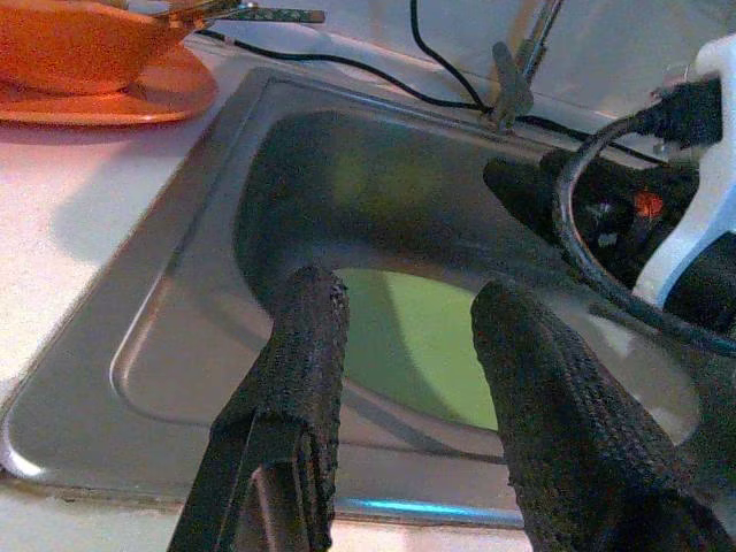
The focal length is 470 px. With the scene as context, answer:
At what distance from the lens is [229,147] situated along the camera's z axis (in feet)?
0.930

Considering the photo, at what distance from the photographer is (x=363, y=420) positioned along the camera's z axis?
14.3cm

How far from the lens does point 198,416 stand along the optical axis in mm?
129

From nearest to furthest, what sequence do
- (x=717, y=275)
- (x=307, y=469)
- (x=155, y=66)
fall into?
(x=307, y=469) → (x=717, y=275) → (x=155, y=66)

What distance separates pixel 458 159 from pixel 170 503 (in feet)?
1.377

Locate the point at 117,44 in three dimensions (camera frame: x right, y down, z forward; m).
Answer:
(-0.134, -0.125, 0.239)

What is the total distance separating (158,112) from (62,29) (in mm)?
70

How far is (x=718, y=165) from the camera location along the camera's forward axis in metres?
0.156

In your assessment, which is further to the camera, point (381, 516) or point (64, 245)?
point (64, 245)

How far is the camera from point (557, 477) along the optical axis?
0.067m

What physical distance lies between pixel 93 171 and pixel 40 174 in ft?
0.071

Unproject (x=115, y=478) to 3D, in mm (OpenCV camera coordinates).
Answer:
(-61, 48, 109)

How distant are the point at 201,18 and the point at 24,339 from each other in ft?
0.669

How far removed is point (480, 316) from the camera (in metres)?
0.105

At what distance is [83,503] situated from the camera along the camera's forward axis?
4.07 inches

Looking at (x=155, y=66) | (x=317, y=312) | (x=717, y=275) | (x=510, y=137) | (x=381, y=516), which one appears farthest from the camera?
(x=510, y=137)

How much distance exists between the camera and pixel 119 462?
0.367ft

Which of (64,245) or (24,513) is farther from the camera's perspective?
(64,245)

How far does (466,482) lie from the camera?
0.135 m

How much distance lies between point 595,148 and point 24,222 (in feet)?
0.738

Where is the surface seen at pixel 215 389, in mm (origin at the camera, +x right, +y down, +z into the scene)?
(-47, 33, 139)

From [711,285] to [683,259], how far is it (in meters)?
0.012

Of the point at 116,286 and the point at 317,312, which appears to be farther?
the point at 116,286
